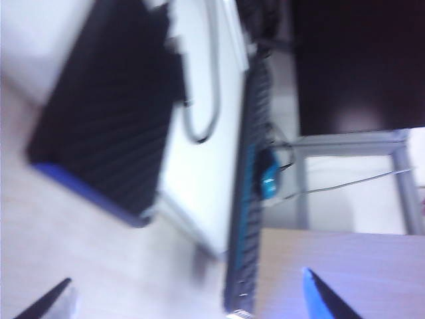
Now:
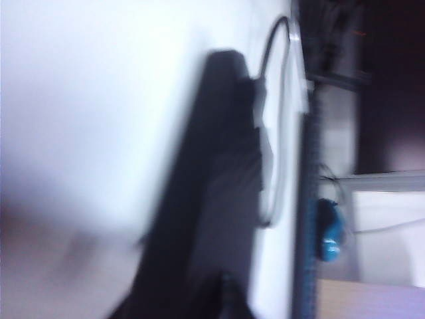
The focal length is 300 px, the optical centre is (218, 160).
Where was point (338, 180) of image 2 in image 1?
[291, 147]
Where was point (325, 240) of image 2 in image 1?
[263, 180]
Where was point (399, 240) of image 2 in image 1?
[342, 197]
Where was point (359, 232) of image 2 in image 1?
[308, 192]
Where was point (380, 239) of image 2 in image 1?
[327, 196]
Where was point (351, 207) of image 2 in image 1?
[302, 169]
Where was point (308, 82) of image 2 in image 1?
[253, 46]
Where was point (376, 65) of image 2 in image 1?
[308, 28]
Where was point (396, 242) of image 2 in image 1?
[340, 198]
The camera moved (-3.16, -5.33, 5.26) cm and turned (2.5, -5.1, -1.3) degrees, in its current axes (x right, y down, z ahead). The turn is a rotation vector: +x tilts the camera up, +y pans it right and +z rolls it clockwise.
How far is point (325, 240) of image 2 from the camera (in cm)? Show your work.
In image 1: (263, 180)
Lens distortion: small
With the camera's turn undone = (263, 180) rotated by (-2.5, 5.1, 1.3) degrees = (290, 195)
Disparity in y = 195 − 240 = -45 px
Pixels from centre = 195 − 160 = 35 px
Depth = (focal length × move down − pixels from centre × move ahead) / disparity = (300 × (-5.33) − 35 × 5.26) / (-45) = (-1599 − 184.1) / (-45) = -1783.1 / (-45) = 39.6 cm
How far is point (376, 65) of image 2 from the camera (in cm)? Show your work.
In image 1: (308, 28)
Lens distortion: small
With the camera's turn undone = (308, 28) rotated by (-2.5, 5.1, 1.3) degrees = (339, 42)
Disparity in x = 339 − 376 = -37 px
Pixels from centre = 339 − 218 = 121 px
Depth = (focal length × move right − pixels from centre × move ahead) / disparity = (300 × (-3.16) − 121 × 5.26) / (-37) = (-948 − 636.46) / (-37) = -1584.46 / (-37) = 42.8 cm
